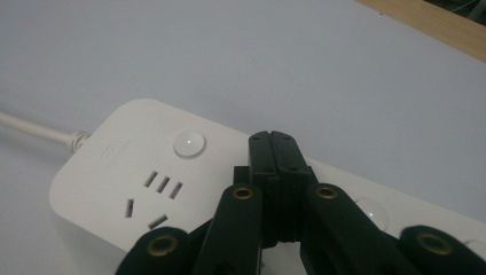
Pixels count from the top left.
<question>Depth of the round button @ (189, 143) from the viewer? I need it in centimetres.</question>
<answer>Depth: 11.3 centimetres.</answer>
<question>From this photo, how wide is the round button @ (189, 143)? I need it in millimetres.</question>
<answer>Looks like 15 millimetres.</answer>
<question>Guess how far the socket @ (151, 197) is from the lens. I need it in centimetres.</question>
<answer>Maybe 10.1 centimetres.</answer>
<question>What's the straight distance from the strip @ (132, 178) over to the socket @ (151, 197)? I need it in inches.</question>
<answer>About 0.5 inches, straight-line.</answer>
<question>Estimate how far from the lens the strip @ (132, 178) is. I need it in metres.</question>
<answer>0.106 metres.</answer>
